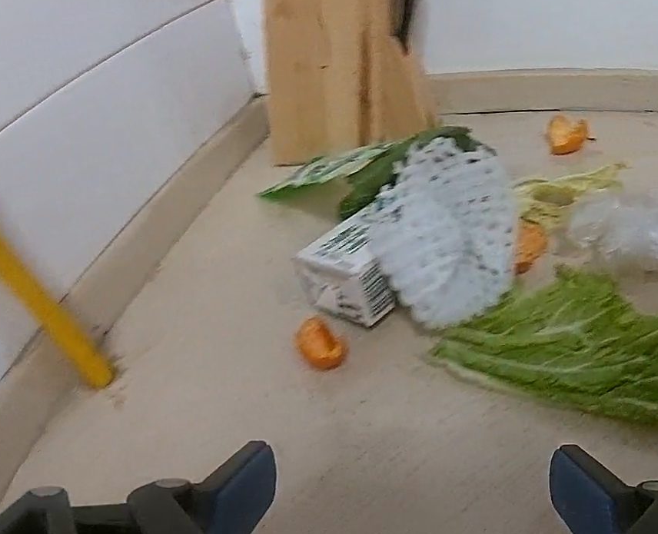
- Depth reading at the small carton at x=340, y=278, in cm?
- 32.4 centimeters
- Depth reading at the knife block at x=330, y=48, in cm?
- 45.6 centimeters
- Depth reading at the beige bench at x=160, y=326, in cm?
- 39.2 centimeters
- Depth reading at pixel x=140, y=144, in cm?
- 45.8 centimeters
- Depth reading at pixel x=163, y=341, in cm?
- 37.6 centimeters
